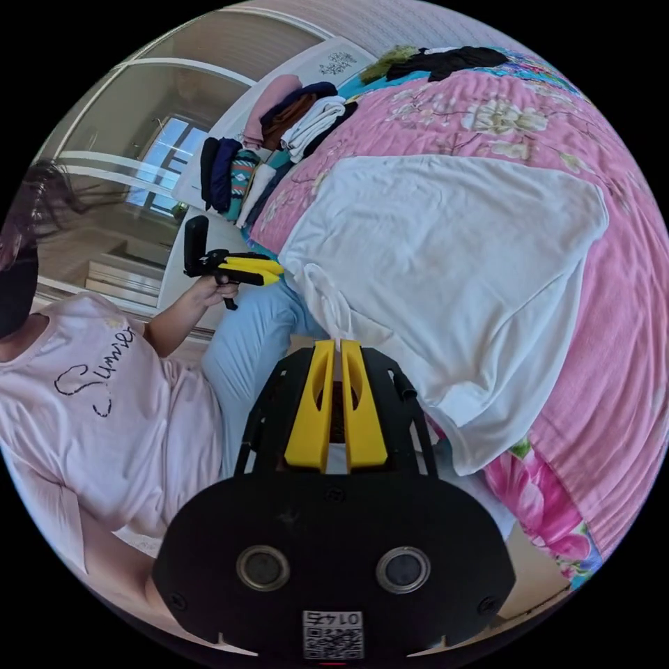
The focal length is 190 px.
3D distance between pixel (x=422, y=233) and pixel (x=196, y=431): 41.4 centimetres.
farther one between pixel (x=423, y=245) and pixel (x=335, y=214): Pixel (x=335, y=214).
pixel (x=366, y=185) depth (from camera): 26.3 centimetres.
